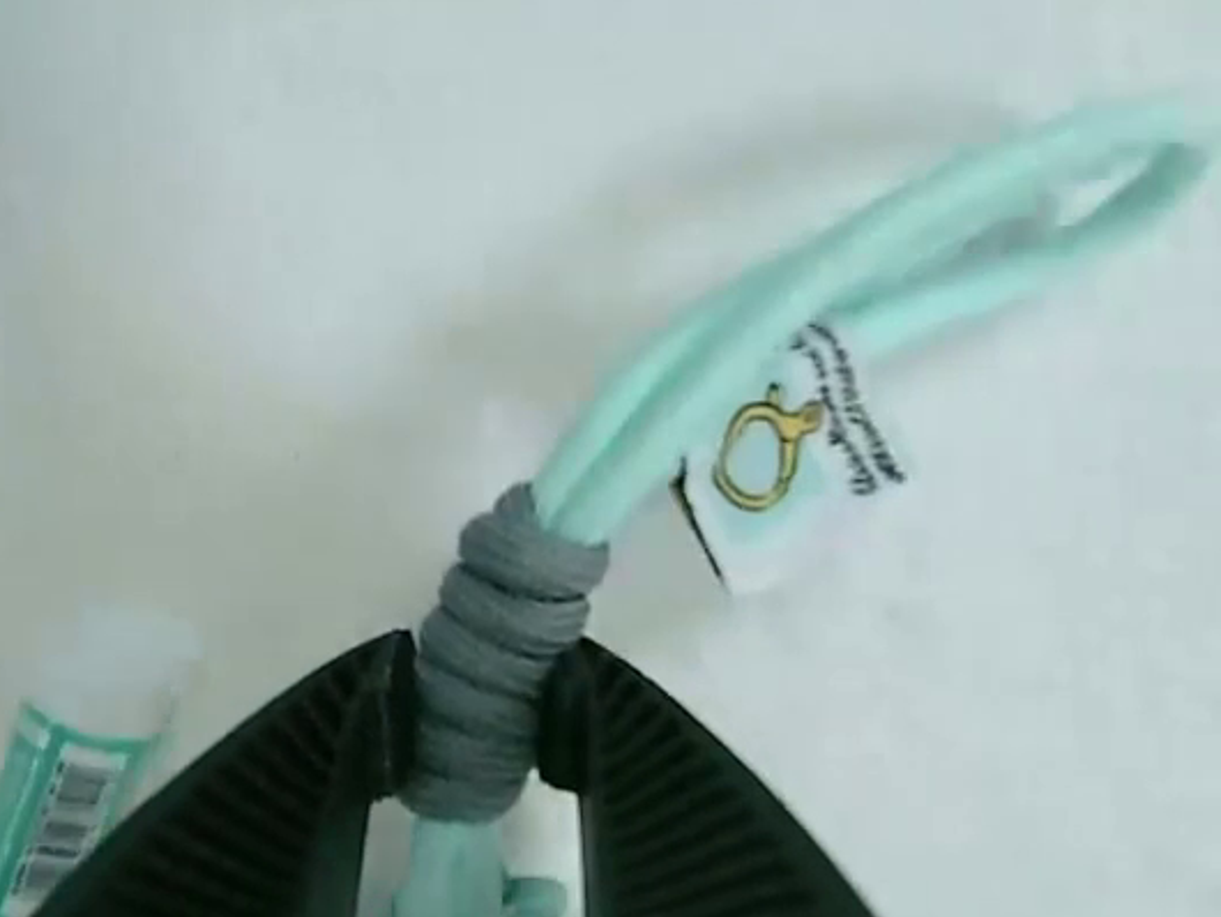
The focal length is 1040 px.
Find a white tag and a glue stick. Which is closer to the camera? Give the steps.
White tag: at (772, 482), depth ≈ 14.1 cm
Glue stick: at (102, 696), depth ≈ 16.9 cm
Compare the depths: 14.1 < 16.9
Closer: white tag
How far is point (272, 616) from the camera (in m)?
0.165
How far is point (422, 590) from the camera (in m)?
0.162
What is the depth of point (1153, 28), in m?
0.146
